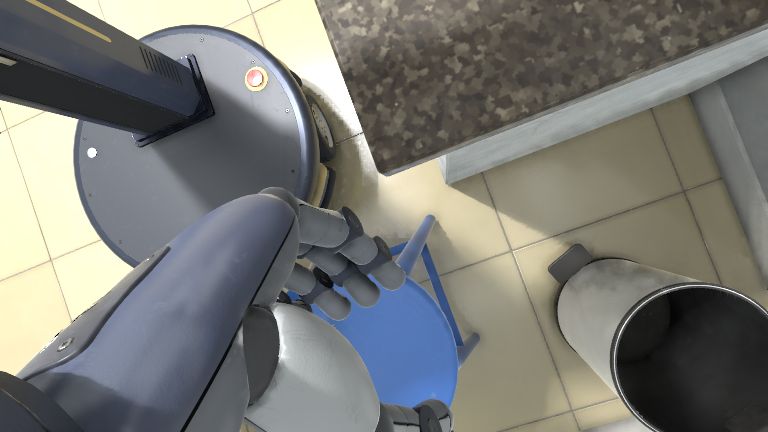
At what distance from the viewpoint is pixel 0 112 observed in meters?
1.201

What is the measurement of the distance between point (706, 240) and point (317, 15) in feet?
3.507

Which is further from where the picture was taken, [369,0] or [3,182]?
[3,182]

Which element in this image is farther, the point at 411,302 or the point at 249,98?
the point at 249,98

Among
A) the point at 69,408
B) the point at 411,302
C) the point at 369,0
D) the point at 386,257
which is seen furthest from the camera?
the point at 411,302

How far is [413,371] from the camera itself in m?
0.584

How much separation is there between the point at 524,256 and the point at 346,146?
515 millimetres

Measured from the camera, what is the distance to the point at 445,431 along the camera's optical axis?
0.522 ft

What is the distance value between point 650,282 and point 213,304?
76.5 cm

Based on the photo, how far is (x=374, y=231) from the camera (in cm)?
104.4

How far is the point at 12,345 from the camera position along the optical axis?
3.958 feet

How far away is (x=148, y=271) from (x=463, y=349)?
0.808 metres

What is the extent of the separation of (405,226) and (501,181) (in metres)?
0.257

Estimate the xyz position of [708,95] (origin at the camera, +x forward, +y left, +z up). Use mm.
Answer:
(872, -685, 254)

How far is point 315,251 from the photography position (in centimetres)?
19.6

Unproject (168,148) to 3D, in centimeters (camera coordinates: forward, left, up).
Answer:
(83.9, 43.7, 13.7)

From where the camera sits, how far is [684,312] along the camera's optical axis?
863 mm

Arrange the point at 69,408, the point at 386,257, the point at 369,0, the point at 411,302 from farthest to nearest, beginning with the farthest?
1. the point at 411,302
2. the point at 369,0
3. the point at 386,257
4. the point at 69,408

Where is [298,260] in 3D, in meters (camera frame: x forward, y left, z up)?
(1.074, 0.222, -0.116)

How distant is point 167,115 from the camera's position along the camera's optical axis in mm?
774

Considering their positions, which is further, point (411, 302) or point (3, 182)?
point (3, 182)

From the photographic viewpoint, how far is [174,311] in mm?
82

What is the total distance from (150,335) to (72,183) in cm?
138.2
